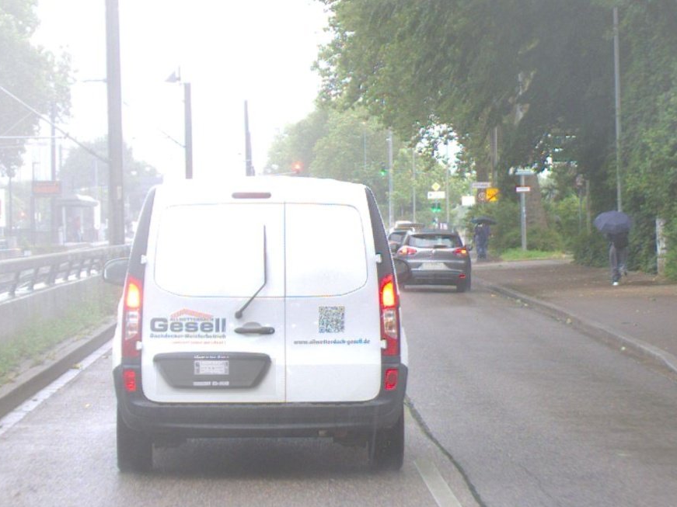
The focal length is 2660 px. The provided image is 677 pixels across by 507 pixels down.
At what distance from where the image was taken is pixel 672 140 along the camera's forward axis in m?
61.1

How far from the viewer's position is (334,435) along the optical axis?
1497 centimetres

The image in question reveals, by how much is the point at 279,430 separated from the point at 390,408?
65 cm

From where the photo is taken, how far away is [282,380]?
14.9 meters

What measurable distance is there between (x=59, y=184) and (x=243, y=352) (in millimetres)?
1399

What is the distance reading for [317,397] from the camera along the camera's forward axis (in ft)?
49.2

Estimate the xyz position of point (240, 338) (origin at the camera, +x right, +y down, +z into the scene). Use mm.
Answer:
(-551, 475, 14985)

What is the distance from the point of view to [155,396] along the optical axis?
15041 millimetres

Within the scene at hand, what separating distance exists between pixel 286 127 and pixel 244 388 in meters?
1.49

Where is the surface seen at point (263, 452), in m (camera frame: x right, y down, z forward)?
(-0.42, 1.11, 14.97)

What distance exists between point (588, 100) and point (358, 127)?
62502 millimetres

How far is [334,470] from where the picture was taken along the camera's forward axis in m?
15.0

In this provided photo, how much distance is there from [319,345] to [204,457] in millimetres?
924

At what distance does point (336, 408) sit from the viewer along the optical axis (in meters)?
15.0

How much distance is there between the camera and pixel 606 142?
74751 mm

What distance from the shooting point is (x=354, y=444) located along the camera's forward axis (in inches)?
592

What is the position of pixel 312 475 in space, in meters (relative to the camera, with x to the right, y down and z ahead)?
(-0.16, 1.32, 15.93)

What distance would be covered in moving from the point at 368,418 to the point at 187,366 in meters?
1.06
